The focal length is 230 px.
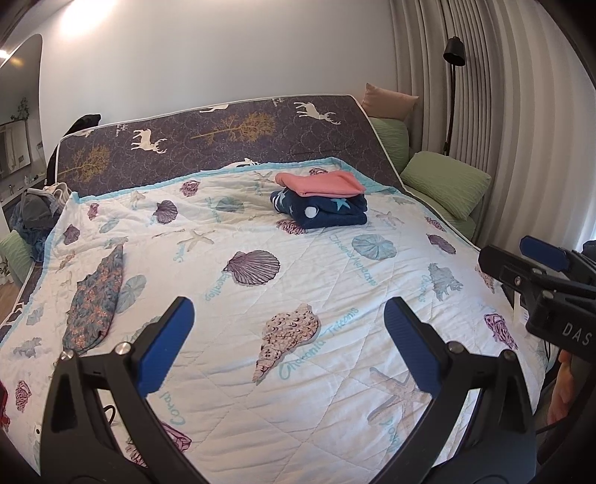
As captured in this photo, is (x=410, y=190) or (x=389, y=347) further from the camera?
(x=410, y=190)

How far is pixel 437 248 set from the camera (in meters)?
0.543

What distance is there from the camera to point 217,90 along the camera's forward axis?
3.660 feet

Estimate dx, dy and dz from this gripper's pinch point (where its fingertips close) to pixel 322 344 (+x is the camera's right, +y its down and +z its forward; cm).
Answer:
(4.7, 11.5, 15.4)

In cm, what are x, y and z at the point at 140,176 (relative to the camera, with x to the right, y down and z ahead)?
(-72.8, -29.0, 93.0)

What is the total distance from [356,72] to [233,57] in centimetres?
81.5

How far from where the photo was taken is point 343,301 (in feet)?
1.158

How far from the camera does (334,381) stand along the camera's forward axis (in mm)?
235

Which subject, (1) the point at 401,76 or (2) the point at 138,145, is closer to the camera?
(2) the point at 138,145

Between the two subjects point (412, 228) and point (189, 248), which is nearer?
point (189, 248)

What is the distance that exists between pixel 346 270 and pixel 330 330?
14.7cm

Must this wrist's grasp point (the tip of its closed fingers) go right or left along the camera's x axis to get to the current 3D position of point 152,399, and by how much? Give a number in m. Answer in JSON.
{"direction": "left", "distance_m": 0.177}

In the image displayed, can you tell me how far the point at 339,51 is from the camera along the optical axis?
44.55 inches

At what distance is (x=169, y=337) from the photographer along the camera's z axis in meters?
0.078

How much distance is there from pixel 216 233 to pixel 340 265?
1.065 feet

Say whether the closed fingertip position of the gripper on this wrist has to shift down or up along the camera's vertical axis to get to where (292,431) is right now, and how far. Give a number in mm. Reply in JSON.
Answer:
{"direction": "down", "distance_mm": 178}

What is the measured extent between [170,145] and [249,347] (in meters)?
1.099

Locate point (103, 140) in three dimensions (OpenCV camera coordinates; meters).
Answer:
(-1.047, -0.540, 0.898)

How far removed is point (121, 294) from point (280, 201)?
0.523 metres

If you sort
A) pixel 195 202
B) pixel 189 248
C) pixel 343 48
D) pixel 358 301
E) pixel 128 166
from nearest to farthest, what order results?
pixel 358 301, pixel 189 248, pixel 195 202, pixel 128 166, pixel 343 48

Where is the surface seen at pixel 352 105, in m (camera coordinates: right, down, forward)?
(0.397, -0.802, 1.219)

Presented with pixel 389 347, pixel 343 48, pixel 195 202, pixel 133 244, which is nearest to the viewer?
pixel 389 347

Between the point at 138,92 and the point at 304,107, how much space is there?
103.7 centimetres

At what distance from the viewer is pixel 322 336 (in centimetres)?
29.6

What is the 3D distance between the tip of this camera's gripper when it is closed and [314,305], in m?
0.237

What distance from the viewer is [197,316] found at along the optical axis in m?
0.337

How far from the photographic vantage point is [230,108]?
3.686ft
